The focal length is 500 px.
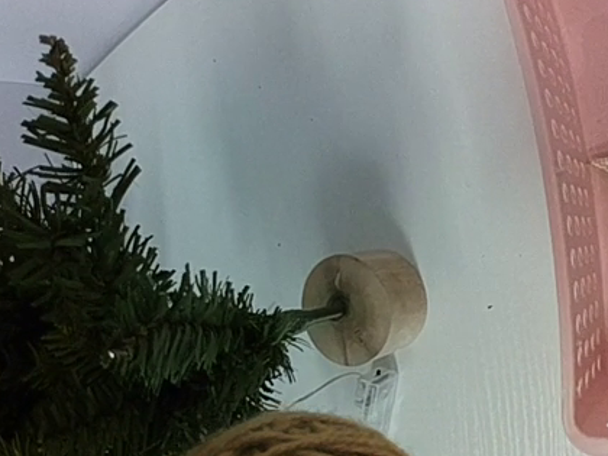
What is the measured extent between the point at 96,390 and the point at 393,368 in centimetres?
24.7

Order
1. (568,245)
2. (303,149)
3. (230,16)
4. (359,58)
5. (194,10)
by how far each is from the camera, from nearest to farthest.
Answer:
(568,245) → (359,58) → (303,149) → (230,16) → (194,10)

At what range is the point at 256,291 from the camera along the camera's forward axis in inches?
17.53

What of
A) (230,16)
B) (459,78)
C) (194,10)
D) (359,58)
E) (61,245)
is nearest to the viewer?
(61,245)

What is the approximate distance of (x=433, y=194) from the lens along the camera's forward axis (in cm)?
32.7

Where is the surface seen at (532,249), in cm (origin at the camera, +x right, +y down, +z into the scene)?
(13.9, 1.2, 28.1)

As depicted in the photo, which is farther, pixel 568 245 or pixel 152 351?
pixel 568 245

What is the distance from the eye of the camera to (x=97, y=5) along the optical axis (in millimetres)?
559

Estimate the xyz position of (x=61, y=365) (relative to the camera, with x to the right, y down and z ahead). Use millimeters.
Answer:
(-72, 40, 131)

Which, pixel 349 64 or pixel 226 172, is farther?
pixel 226 172

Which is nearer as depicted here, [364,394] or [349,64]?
[364,394]

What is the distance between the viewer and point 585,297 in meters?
0.215

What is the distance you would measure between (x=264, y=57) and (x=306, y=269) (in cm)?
19.5

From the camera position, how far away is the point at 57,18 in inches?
22.01

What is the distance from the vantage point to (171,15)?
0.540m

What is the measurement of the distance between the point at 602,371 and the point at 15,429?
0.278 m

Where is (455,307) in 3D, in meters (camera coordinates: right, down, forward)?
(0.101, 0.052, 0.318)

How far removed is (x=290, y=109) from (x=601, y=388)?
1.034 feet

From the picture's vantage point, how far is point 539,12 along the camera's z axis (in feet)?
0.760

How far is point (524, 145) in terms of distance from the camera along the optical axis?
28.2 centimetres

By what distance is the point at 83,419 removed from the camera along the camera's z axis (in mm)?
138

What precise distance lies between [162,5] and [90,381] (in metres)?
0.534

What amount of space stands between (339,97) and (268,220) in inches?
4.90
